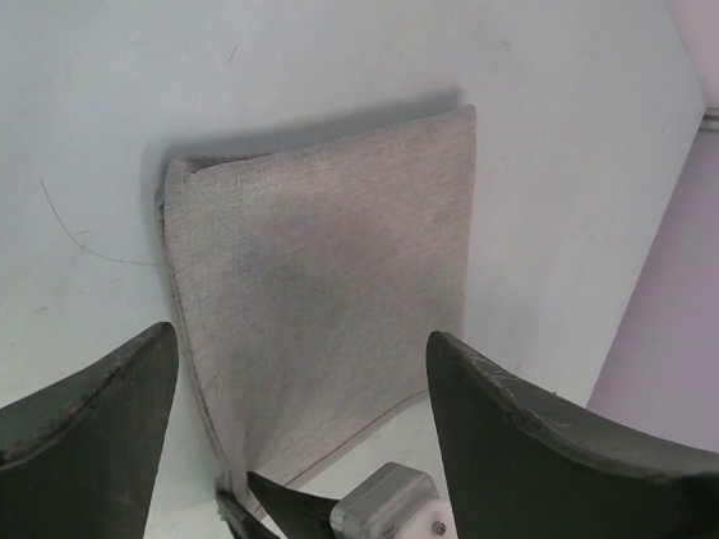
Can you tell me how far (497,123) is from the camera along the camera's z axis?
0.460 metres

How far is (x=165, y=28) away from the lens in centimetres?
23.6

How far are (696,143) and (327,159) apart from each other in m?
0.814

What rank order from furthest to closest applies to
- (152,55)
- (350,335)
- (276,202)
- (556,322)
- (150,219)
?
(556,322) → (350,335) → (276,202) → (150,219) → (152,55)

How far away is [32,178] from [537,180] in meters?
0.450

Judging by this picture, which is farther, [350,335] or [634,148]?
[634,148]

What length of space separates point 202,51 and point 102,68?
0.049m

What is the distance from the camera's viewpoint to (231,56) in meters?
0.265

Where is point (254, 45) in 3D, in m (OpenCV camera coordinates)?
(-0.053, -0.113, 0.273)

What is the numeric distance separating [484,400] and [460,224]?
0.340m

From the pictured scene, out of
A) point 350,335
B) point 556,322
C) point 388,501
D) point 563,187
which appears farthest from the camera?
point 556,322

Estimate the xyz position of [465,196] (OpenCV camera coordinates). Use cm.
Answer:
(7.9, -5.5, 42.6)

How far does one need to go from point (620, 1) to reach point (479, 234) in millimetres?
278

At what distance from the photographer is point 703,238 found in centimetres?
88.2

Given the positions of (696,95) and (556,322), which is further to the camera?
(696,95)

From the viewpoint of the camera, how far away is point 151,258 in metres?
0.264

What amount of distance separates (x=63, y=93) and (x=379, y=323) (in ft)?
0.880

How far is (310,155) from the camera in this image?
30.5 cm

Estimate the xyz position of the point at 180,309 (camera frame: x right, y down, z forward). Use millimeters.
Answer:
(-95, 21, 282)

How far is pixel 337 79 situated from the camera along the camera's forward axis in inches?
12.59

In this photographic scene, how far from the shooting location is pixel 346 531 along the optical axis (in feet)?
0.703

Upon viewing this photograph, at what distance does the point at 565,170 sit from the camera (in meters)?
0.580

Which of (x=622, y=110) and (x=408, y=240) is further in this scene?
(x=622, y=110)
